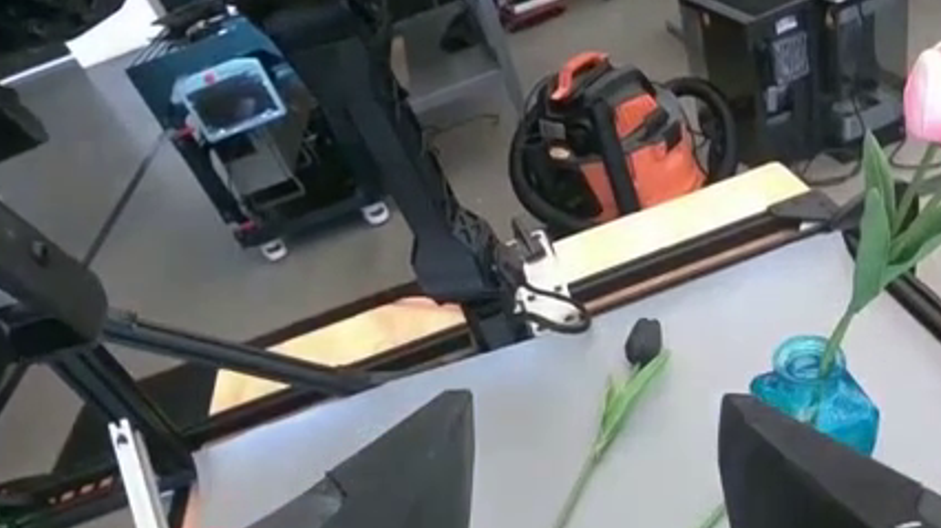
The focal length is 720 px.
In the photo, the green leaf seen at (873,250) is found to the right of the gripper.
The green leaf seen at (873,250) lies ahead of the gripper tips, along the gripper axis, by 10.5 in.
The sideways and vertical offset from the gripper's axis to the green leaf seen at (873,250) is 6.6 in to the right and 2.1 in down.
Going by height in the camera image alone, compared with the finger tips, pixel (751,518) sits lower.
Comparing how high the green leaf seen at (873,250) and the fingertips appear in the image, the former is higher.
